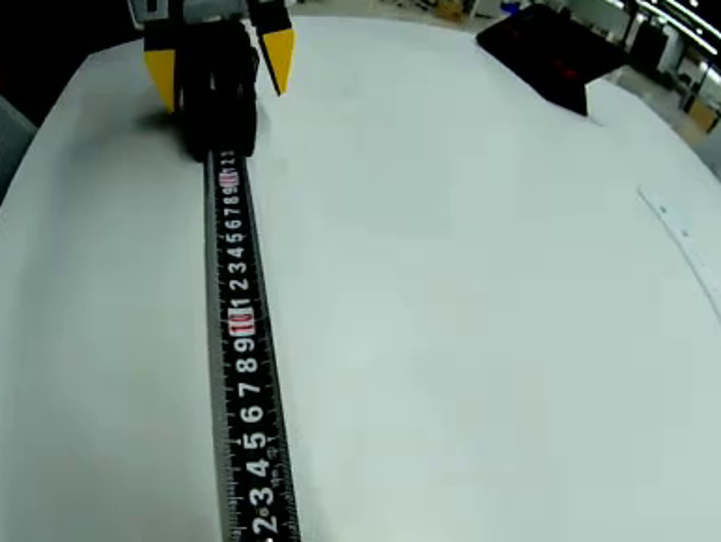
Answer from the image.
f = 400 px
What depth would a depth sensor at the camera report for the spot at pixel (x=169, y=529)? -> Approx. 11 cm.
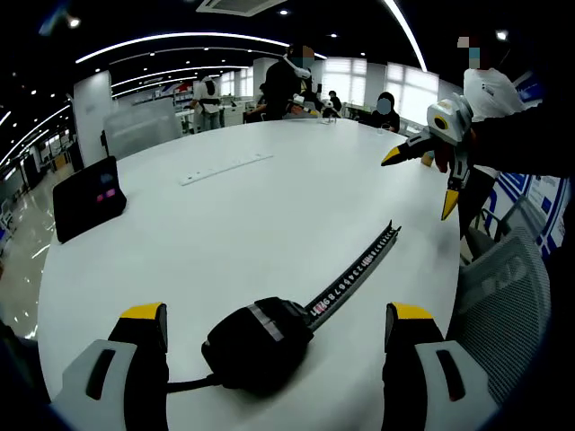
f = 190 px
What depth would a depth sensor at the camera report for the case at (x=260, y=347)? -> Approx. 9 cm.
